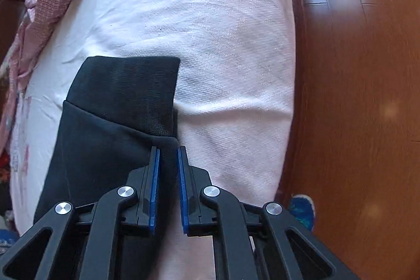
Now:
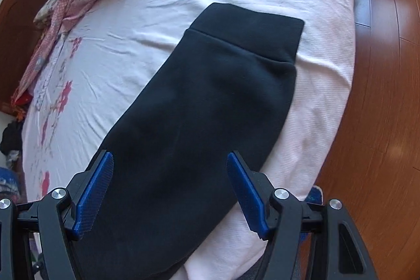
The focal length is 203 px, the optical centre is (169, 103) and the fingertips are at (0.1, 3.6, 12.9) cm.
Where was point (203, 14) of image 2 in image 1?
[76, 77]
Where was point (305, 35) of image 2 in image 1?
[190, 71]
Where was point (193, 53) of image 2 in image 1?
[68, 133]
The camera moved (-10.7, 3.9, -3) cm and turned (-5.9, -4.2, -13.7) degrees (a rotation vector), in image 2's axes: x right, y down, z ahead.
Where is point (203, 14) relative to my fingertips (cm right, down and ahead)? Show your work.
Match in image 1: (76, 77)
Lens distortion: too large to triangulate
Estimated depth ≈ 21.9 cm
Right of the camera ≈ 4.0 cm
Down from the camera ≈ -10.5 cm
Offset = (right, down, depth) − fingertips = (4.0, -10.5, 21.9) − (0.1, 3.6, 12.9) = (3.9, -14.1, 9.0) cm
Between the fingers? no
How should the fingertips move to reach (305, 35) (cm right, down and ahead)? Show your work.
Match in image 1: (190, 71)
Lens distortion: too large to triangulate
Estimated depth ≈ 16.4 cm
Right of the camera ≈ 13.8 cm
Down from the camera ≈ -7.0 cm
Offset = (right, down, depth) − fingertips = (13.8, -7.0, 16.4) − (0.1, 3.6, 12.9) = (13.7, -10.6, 3.5) cm
Between the fingers? no
